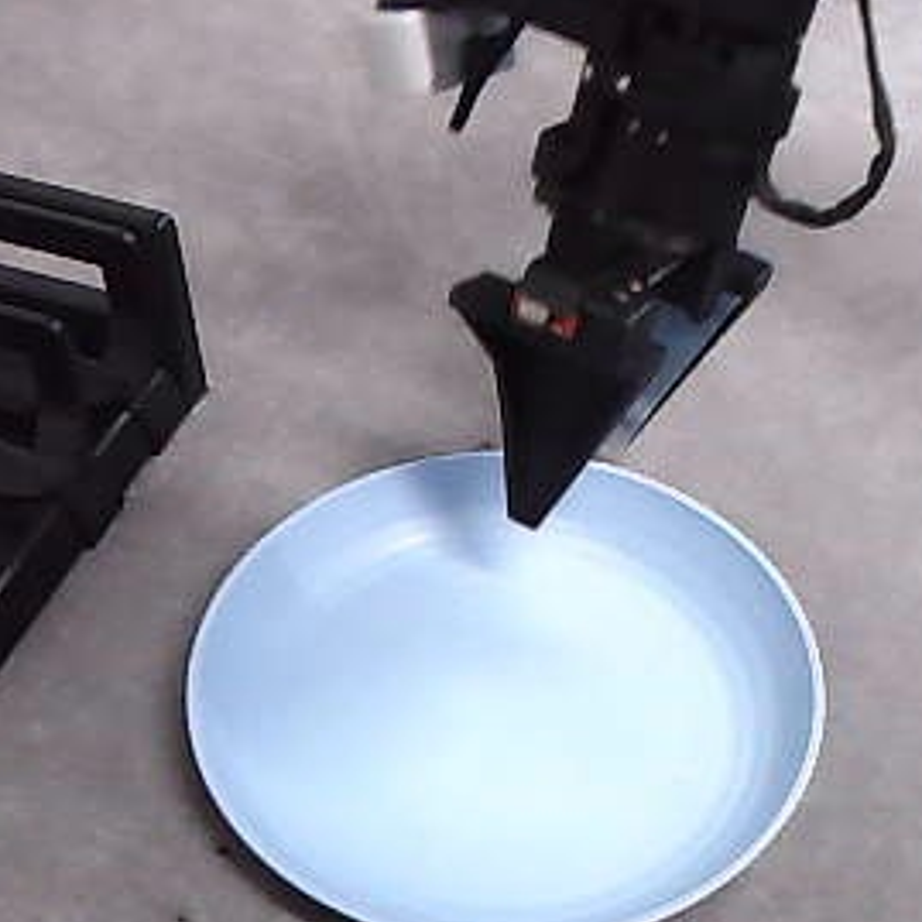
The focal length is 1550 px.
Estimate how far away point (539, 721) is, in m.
0.51
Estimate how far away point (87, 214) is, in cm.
53.7
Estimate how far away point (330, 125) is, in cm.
71.2
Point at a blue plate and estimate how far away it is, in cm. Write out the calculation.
Pixel: (495, 735)
Endpoints: (190, 700), (820, 700)
Size in the image = 820 − 190 = 630 px
Real size ≈ 19.9 cm
Distance = focal length × real size ÷ size in the image = 1550 × 19.9 ÷ 630 = 49.0 cm
